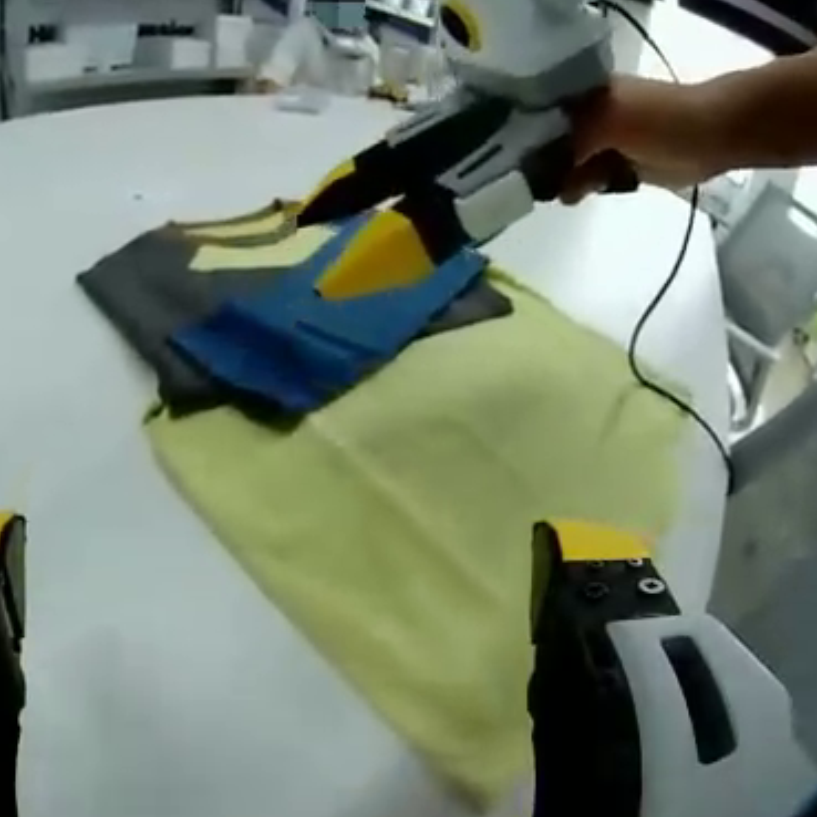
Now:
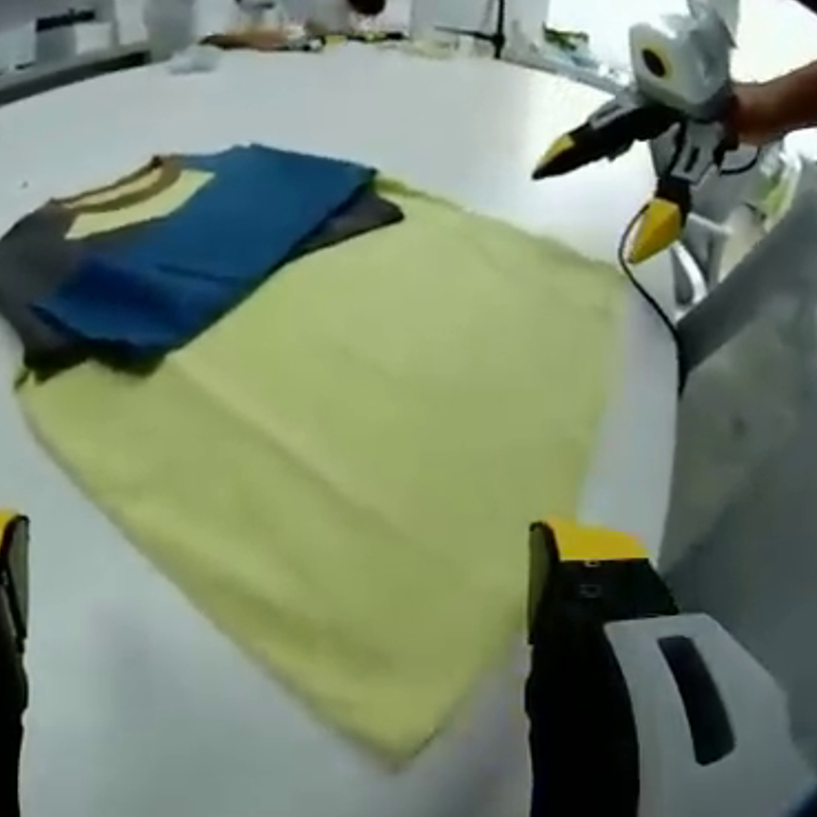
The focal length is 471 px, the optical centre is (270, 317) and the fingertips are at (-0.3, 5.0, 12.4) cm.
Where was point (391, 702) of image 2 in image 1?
[487, 756]
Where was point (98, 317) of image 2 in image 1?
[240, 366]
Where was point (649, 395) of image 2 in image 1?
[702, 510]
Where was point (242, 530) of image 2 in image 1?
[377, 600]
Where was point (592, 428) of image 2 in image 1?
[657, 536]
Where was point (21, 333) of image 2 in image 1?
[154, 364]
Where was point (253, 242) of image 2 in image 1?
[389, 316]
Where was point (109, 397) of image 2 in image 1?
[246, 449]
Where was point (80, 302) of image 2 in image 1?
[221, 346]
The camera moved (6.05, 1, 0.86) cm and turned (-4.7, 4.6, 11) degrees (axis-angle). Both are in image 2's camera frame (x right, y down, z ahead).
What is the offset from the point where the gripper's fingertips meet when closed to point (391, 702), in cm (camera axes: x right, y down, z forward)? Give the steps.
In image 1: (487, 756)
Lens distortion: too large to triangulate
Depth by eye ~ 11.3 cm
Right of the camera ~ 4.0 cm
Down from the camera ~ 12.7 cm
From the fingertips = (right, down, depth) - fingertips = (4.0, 12.7, 11.3) - (-0.3, 5.0, 12.4) = (4.3, 7.7, -1.1) cm
Is that point where the fingertips would close? no
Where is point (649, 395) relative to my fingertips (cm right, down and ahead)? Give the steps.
In image 1: (702, 510)
Lens distortion: too large to triangulate
Depth by eye ~ 21.3 cm
Right of the camera ~ 22.9 cm
Down from the camera ~ 4.7 cm
From the fingertips = (right, down, depth) - fingertips = (22.9, 4.7, 21.3) - (-0.3, 5.0, 12.4) = (23.2, -0.3, 8.9) cm
Is that point where the fingertips would close? no
